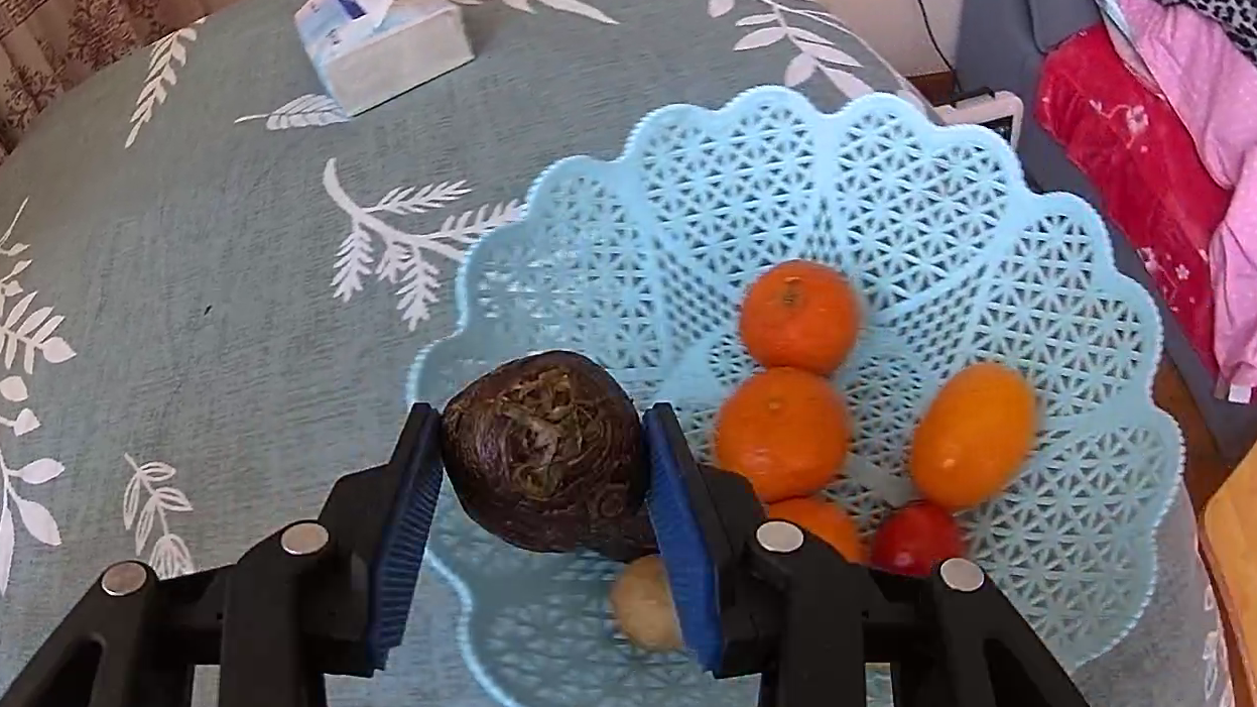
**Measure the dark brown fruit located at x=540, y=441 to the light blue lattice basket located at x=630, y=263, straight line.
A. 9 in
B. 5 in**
B

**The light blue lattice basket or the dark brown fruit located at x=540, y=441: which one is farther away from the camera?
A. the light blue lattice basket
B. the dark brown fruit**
A

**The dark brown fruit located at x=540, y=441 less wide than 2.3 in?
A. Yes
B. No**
A

